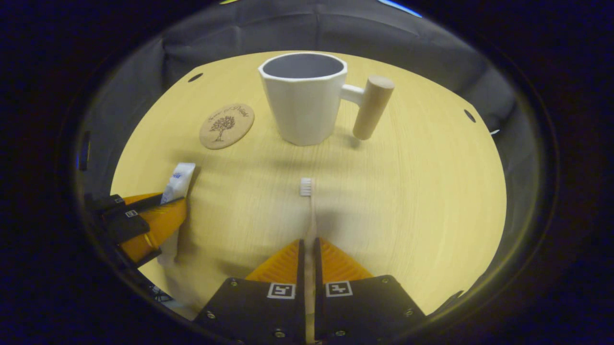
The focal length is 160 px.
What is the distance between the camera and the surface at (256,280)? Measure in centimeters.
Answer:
~7.1 centimeters.
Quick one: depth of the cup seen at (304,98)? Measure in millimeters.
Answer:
~108 millimeters.
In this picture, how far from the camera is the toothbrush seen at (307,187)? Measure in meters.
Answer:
~0.166 meters.
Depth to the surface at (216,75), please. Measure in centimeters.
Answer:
~26.5 centimeters.
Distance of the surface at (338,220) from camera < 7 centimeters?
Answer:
No.
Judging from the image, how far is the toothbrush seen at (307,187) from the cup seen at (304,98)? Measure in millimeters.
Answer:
~102 millimeters.
